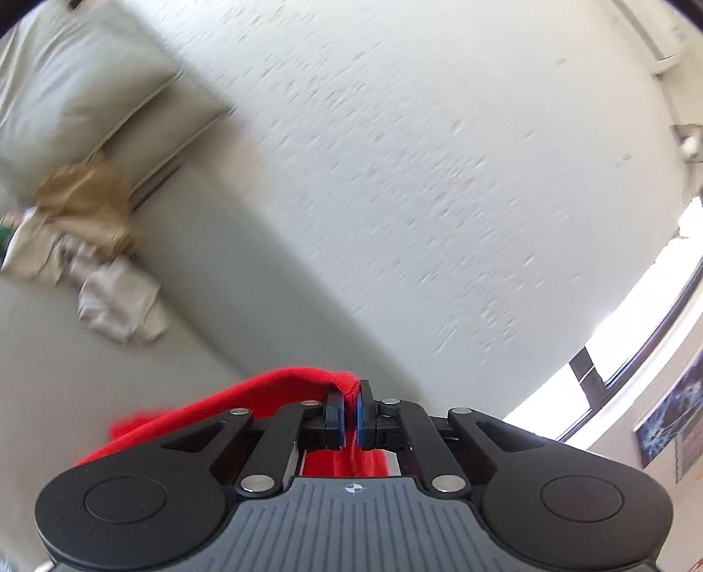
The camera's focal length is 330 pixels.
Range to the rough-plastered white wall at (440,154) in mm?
Approximately 761 mm.

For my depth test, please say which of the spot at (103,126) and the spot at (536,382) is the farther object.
The spot at (536,382).

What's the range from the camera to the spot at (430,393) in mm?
Approximately 947 mm.

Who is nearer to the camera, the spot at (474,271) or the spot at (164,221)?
The spot at (164,221).

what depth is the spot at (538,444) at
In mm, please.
Approximately 70 mm.

